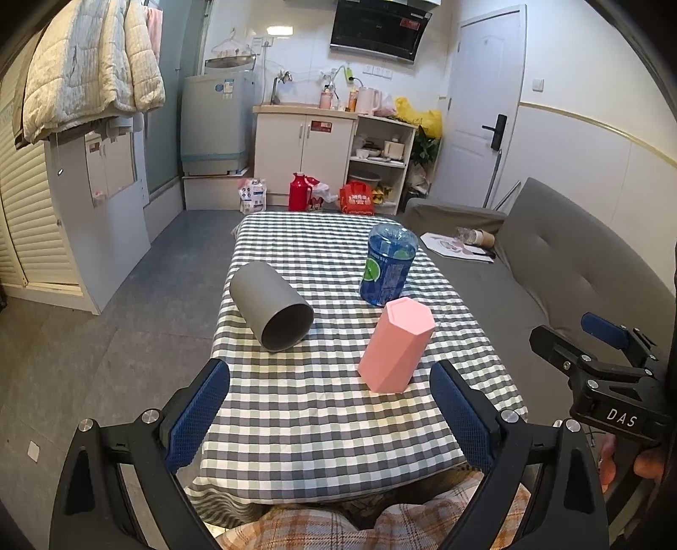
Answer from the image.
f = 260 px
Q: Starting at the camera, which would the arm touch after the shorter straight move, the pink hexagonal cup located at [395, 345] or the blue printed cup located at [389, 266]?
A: the pink hexagonal cup
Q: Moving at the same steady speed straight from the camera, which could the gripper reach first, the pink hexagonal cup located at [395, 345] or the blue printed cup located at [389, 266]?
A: the pink hexagonal cup
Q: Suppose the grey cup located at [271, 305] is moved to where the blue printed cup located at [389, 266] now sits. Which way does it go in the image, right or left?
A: right
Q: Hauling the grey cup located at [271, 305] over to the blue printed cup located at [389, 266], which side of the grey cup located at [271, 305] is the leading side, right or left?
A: right
